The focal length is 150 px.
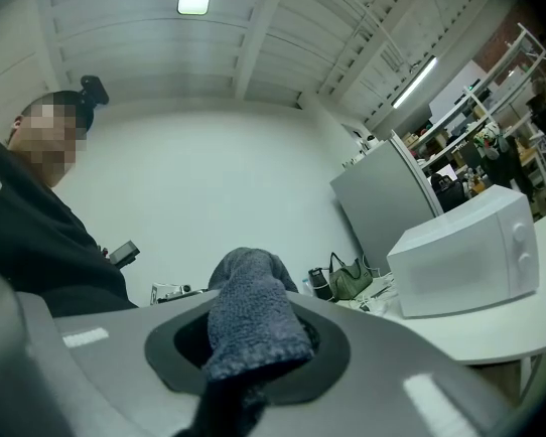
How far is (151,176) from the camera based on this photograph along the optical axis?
2.294 ft

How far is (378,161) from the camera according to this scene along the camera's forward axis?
82.1cm

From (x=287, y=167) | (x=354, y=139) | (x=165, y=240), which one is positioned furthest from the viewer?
(x=354, y=139)

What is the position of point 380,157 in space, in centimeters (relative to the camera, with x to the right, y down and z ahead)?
(65.8, -36.3, 80.8)

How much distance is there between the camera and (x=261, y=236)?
837mm

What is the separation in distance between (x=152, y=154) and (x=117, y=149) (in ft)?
0.926

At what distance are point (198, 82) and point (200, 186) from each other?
124.8 cm

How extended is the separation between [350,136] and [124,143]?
1.985 metres

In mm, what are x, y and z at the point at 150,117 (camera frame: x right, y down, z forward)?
(-956, -824, 851)

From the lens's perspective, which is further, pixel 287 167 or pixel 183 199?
pixel 287 167

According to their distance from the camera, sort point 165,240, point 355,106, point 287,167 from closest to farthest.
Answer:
1. point 165,240
2. point 287,167
3. point 355,106

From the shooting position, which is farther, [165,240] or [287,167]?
[287,167]

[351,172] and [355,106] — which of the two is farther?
[355,106]

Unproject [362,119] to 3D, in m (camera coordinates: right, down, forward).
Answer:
(1.930, -2.062, 2.702)

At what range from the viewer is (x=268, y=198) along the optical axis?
959 millimetres

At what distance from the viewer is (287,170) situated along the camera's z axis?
3.743 feet

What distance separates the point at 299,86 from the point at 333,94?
63.8 centimetres

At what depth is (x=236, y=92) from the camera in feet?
4.070

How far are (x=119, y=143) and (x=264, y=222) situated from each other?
1.143 meters

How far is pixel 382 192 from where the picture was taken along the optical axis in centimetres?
83.6

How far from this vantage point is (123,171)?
630mm

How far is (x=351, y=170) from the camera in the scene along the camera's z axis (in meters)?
0.956

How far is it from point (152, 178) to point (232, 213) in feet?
1.692
